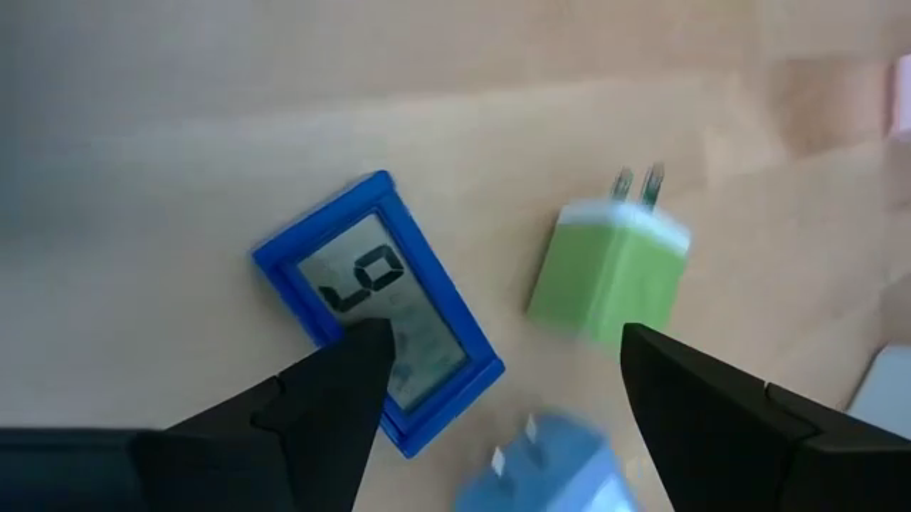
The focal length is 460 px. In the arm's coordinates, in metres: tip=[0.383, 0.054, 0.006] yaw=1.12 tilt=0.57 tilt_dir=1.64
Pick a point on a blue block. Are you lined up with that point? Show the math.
Blue block: pixel (377, 305)
Going straight down, the gripper lands at: (479, 332)
Offset right in the image ≈ -0.027 m
Offset up in the image ≈ 0.009 m
Image right, in the arm's axes = (cos(yaw), sin(yaw)) = (cos(1.12), sin(1.12)) = (0.436, 0.900)
Image up, in the arm's axes = (-sin(yaw), cos(yaw)) = (-0.900, 0.436)
Move = offset right × image right + offset up × image up = -0.027 × (0.436, 0.900) + 0.009 × (-0.900, 0.436) = (-0.020, -0.020) m
Target = tip + move = (0.383, 0.054) + (-0.020, -0.020) = (0.363, 0.034) m
Length of the move = √((-0.020)² + (-0.020)²) = 0.028 m
Lined up (within 0.02 m)? 0.028 ≥ 0.02, so no
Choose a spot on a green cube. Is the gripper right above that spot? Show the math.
Green cube: pixel (612, 278)
Going straight down, the gripper lands at: (479, 332)
Offset right in the image ≈ 0.034 m
Offset up in the image ≈ 0.013 m
Image right, in the arm's axes = (cos(yaw), sin(yaw)) = (cos(1.12), sin(1.12)) = (0.436, 0.900)
Image up, in the arm's axes = (-sin(yaw), cos(yaw)) = (-0.900, 0.436)
Move = offset right × image right + offset up × image up = 0.034 × (0.436, 0.900) + 0.013 × (-0.900, 0.436) = (0.003, 0.036) m
Target = tip + move = (0.383, 0.054) + (0.003, 0.036) = (0.386, 0.090) m
Length of the move = √(0.003² + 0.036²) = 0.036 m
Lined up (within 0.02 m)? 0.036 ≥ 0.02, so no
